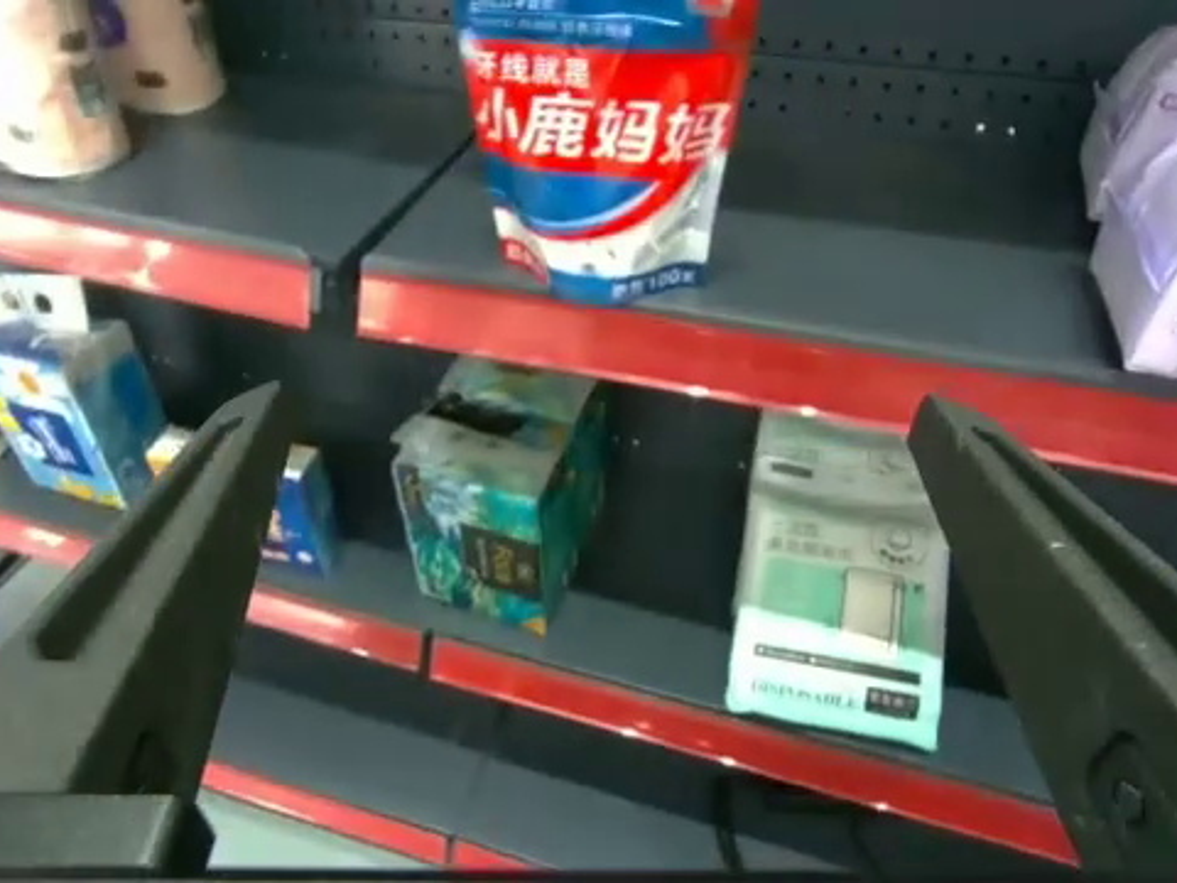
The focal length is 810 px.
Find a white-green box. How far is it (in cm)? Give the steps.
Location: (834, 602)
Endpoints: (738, 566), (947, 592)
Apparent span = √((947 - 738)² + (592 - 566)²) = 211 px
Actual span ≈ 17.6 cm
Distance from the camera = focal length × actual span / apparent span = 810 × 17.6 / 211 = 67.6 cm
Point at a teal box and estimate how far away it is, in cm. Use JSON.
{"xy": [498, 491], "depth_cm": 62.7}
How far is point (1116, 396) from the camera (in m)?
0.394
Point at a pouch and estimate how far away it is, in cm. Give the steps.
Location: (609, 136)
Endpoints: (484, 152), (727, 152)
Apparent span = 727 - 484 = 243 px
Actual span ≈ 12.8 cm
Distance from the camera = focal length × actual span / apparent span = 810 × 12.8 / 243 = 42.7 cm
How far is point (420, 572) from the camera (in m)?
0.736
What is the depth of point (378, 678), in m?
1.070
